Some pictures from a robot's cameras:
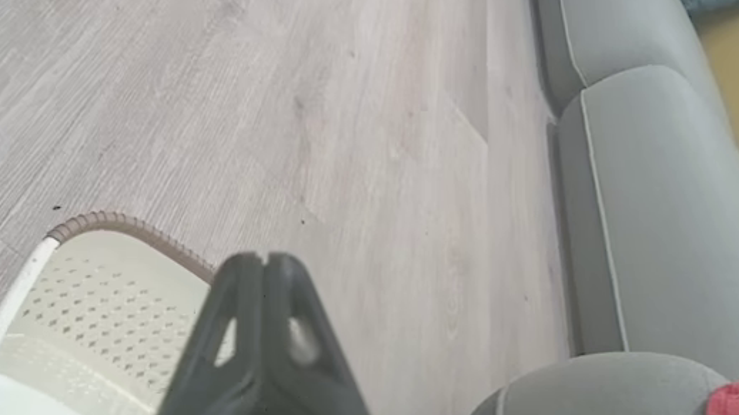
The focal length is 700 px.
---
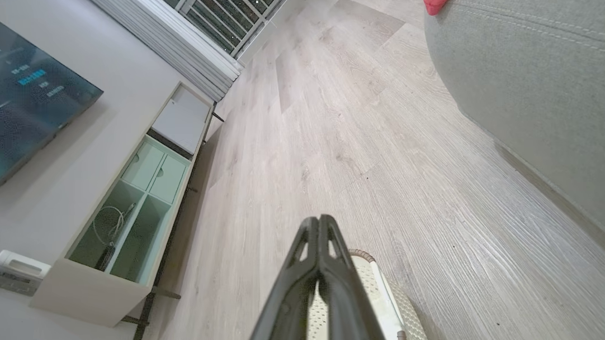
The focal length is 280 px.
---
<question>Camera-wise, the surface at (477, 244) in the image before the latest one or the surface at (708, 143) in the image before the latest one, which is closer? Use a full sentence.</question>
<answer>Of the surface at (477, 244) in the image before the latest one and the surface at (708, 143) in the image before the latest one, the camera is closer to the surface at (477, 244) in the image before the latest one.</answer>
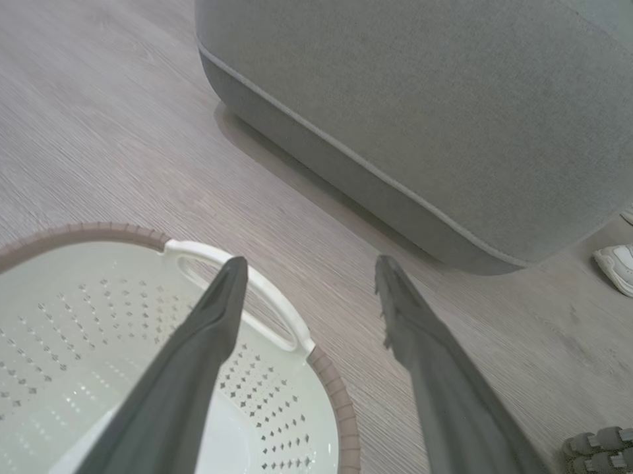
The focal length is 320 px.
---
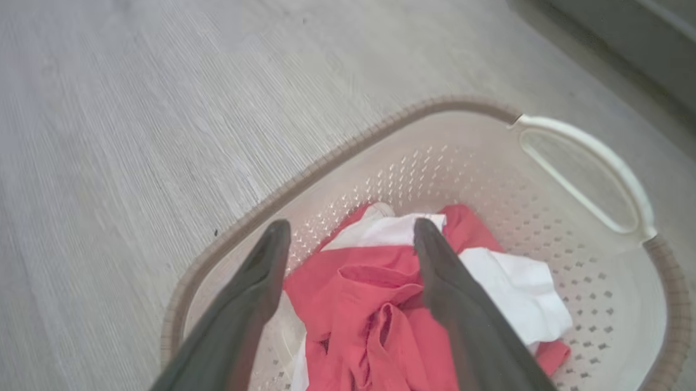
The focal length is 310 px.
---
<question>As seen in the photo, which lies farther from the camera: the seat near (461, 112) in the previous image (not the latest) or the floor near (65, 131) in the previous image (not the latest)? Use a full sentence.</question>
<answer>Comparing the floor near (65, 131) in the previous image (not the latest) and the seat near (461, 112) in the previous image (not the latest), the more distant object is the floor.</answer>
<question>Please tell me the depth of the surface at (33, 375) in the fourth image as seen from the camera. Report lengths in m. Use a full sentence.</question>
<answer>From where the picture was taken, the surface at (33, 375) in the fourth image is about 0.3 m away.</answer>
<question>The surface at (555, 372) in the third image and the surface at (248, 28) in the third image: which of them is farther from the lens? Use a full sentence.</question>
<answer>Of the surface at (555, 372) in the third image and the surface at (248, 28) in the third image, the one farther from the camera is the surface at (555, 372) in the third image.</answer>
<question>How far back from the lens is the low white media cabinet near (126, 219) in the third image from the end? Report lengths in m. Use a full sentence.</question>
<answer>The low white media cabinet near (126, 219) in the third image from the end is at a depth of 1.5 m.</answer>
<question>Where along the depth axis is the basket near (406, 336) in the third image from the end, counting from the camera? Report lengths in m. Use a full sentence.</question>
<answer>The distance from the camera to the basket near (406, 336) in the third image from the end is 0.4 m.</answer>
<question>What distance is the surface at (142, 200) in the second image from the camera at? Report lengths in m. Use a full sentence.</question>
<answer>Along the camera's viewing axis, the surface at (142, 200) in the second image is 1.5 m out.</answer>
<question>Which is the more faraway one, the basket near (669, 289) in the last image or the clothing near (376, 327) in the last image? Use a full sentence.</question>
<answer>Out of the basket near (669, 289) in the last image and the clothing near (376, 327) in the last image, the one further from the camera is the clothing.</answer>
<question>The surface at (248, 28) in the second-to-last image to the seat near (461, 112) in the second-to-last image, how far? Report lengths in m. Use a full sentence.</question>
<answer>The estimated distance from the seat near (461, 112) in the second-to-last image to the surface at (248, 28) in the second-to-last image is 0.3 m.</answer>
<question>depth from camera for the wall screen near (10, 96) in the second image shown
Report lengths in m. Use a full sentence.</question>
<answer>The wall screen near (10, 96) in the second image shown sits 1.6 m from the camera.</answer>
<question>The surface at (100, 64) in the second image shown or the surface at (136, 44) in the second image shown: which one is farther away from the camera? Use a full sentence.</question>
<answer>Measured from the camera, the farther of the surface at (100, 64) in the second image shown and the surface at (136, 44) in the second image shown is the surface at (136, 44) in the second image shown.</answer>
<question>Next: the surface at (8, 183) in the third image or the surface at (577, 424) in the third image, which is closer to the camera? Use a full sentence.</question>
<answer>From the camera's viewpoint, the closer of the surface at (8, 183) in the third image and the surface at (577, 424) in the third image is the surface at (8, 183) in the third image.</answer>
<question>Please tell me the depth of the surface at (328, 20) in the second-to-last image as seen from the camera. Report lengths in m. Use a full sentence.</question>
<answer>The camera is separated from the surface at (328, 20) in the second-to-last image by 0.3 m.</answer>
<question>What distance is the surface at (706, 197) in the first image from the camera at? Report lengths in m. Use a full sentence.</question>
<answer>The surface at (706, 197) in the first image lies at roughly 1.5 m from the camera.</answer>
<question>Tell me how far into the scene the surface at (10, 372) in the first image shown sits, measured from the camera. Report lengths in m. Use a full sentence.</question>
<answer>From the lens, the surface at (10, 372) in the first image shown is about 0.5 m away.</answer>
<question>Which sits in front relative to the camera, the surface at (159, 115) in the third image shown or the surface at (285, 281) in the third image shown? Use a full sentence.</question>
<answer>Between the surface at (159, 115) in the third image shown and the surface at (285, 281) in the third image shown, the one that comes first in depth is the surface at (285, 281) in the third image shown.</answer>
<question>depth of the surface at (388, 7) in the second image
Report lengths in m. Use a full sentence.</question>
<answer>Along the camera's viewing axis, the surface at (388, 7) in the second image is 1.4 m out.</answer>
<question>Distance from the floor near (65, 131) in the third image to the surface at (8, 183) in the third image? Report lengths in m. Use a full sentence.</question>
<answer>The distance of the surface at (8, 183) in the third image from the floor near (65, 131) in the third image is about 0.1 m.</answer>
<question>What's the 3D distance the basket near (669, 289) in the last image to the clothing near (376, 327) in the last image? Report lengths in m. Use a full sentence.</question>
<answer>The distance of the basket near (669, 289) in the last image from the clothing near (376, 327) in the last image is about 0.2 m.</answer>
